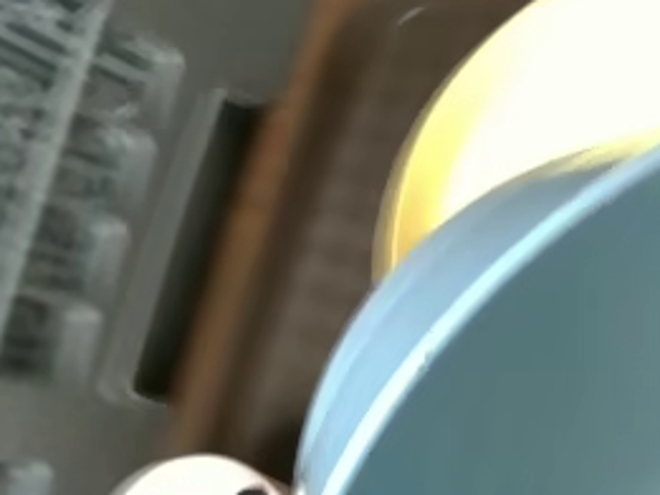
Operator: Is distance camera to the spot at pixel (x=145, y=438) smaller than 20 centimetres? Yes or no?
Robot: No.
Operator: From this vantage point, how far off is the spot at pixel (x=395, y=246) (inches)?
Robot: Maybe 11.9 inches.
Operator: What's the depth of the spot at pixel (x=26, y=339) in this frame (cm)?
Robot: I'd estimate 32.9 centimetres.
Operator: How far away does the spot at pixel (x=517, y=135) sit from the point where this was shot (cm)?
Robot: 29.4 centimetres.
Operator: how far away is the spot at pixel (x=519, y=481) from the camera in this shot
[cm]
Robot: It's roughly 12.7 centimetres from the lens.
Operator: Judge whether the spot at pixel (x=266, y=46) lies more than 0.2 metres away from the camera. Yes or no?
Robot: Yes.
